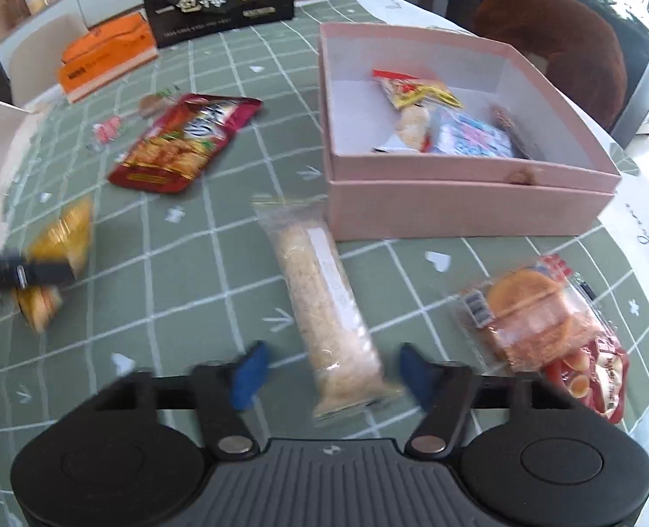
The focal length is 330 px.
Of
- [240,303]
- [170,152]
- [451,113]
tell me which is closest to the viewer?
[240,303]

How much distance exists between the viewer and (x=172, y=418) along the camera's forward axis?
13.3 cm

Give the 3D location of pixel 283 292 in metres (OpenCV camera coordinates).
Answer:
(-0.023, 0.016, 0.183)

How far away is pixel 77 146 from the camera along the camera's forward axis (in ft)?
0.894

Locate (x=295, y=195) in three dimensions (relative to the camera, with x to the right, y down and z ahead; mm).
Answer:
(-20, -46, 218)

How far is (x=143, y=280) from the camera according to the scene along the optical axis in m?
0.188

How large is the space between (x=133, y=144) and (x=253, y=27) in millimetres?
299

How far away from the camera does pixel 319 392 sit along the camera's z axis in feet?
0.507

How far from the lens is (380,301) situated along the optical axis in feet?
0.587

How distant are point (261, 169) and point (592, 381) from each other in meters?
0.262

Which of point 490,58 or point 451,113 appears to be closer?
point 451,113

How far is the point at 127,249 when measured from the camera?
0.201 meters

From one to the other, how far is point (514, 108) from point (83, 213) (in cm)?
37.5

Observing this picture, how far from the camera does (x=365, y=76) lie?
289 mm

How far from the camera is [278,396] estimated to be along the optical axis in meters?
0.153

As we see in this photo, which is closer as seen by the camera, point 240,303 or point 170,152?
point 240,303

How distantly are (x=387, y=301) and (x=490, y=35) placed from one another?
1011 millimetres

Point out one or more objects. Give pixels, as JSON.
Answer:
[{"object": "clear bar", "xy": [328, 300]}]
